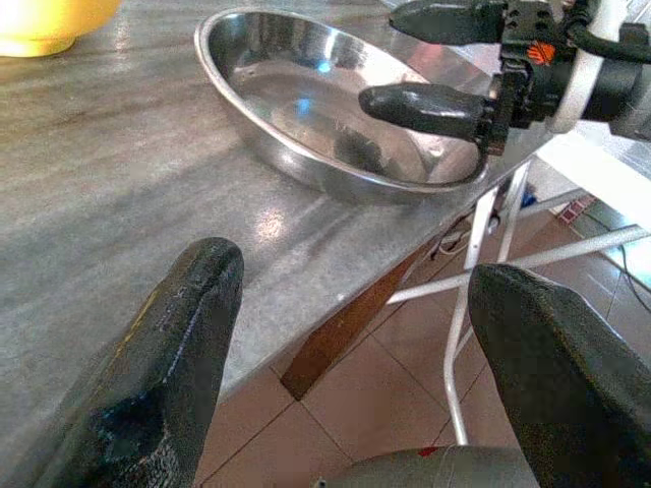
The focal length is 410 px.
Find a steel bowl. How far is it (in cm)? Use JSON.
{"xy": [292, 73], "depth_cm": 25.0}
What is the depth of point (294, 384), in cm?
83.6
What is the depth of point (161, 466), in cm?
5.8
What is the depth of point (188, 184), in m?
0.17
